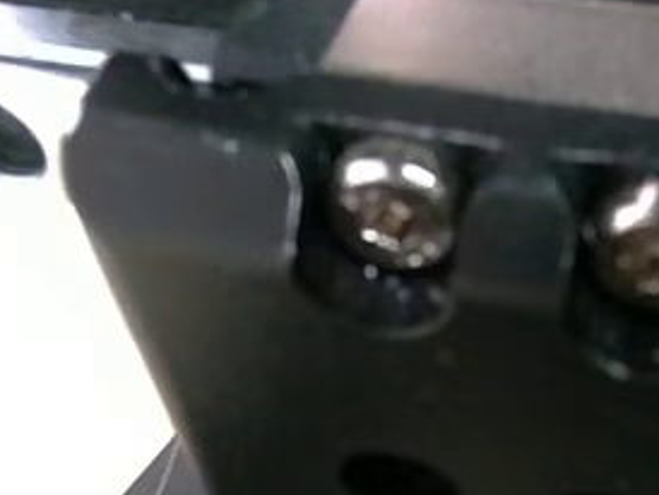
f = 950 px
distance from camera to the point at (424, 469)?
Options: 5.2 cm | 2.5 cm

5.2 cm

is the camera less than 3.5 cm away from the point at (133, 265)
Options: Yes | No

No

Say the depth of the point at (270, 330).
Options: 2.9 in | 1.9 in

1.9 in

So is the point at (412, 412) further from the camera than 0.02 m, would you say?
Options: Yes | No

Yes

